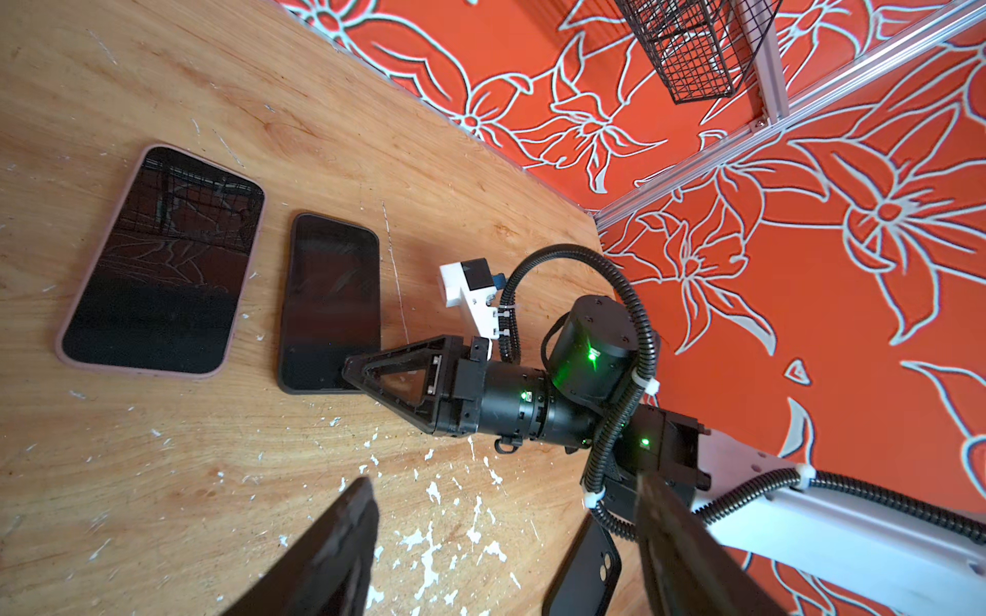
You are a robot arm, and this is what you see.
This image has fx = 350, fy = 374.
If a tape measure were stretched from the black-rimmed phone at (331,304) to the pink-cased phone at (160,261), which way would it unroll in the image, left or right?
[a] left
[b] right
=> a
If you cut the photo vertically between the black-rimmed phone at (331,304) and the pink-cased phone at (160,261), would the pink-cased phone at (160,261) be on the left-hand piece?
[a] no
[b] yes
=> b
